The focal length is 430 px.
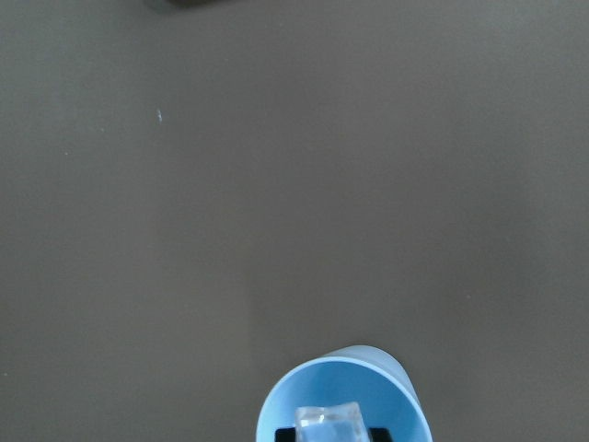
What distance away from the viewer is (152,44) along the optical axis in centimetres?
30.9

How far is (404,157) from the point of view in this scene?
25.6 centimetres

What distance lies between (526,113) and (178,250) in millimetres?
231

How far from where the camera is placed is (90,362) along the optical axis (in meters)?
0.302

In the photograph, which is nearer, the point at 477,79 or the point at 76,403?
the point at 477,79

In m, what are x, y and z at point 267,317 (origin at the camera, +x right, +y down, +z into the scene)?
(-0.018, 0.062, 0.270)

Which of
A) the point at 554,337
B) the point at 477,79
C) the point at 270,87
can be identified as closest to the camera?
the point at 554,337

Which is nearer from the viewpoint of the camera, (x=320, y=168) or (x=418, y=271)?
(x=418, y=271)

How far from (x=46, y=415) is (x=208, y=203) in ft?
0.648

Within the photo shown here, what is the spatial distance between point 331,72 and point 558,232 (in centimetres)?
16.2

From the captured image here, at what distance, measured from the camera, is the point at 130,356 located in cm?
29.4

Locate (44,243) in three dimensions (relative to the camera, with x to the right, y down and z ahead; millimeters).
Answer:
(-189, 18, 320)

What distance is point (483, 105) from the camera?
0.246 metres

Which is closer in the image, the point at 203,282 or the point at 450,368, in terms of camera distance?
the point at 450,368

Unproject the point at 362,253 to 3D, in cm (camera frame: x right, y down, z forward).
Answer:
(4.0, 2.1, 25.8)

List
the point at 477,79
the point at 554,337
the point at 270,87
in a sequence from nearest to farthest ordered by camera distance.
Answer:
the point at 554,337
the point at 477,79
the point at 270,87

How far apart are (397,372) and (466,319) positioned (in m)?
0.057

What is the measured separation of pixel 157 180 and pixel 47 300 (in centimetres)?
12.5

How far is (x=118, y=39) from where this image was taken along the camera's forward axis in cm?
31.8

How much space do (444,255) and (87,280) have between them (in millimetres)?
245

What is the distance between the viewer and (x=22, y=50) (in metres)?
0.342

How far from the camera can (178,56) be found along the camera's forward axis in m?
0.303

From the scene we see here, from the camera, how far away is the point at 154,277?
29.3 cm
